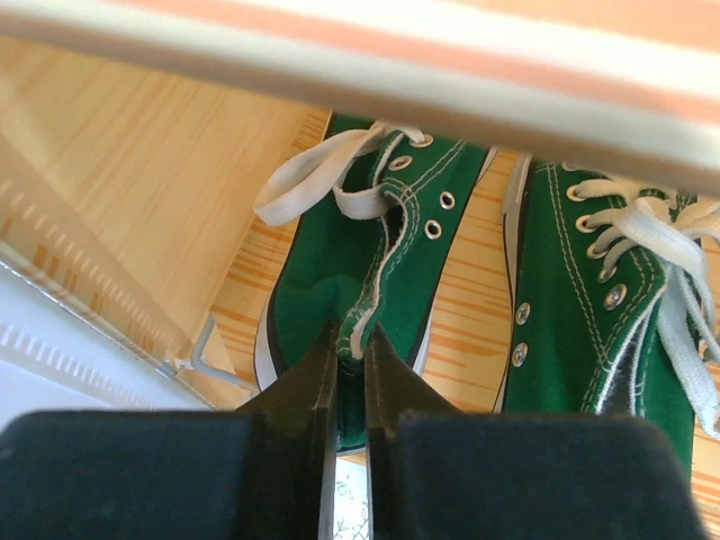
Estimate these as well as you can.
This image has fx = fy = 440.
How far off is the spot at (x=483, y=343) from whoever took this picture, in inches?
8
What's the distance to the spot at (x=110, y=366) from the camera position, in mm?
132
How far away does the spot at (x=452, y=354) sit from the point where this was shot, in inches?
8
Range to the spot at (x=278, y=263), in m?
0.21
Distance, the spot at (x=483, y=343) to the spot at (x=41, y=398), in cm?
16
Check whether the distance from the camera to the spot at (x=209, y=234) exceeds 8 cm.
yes
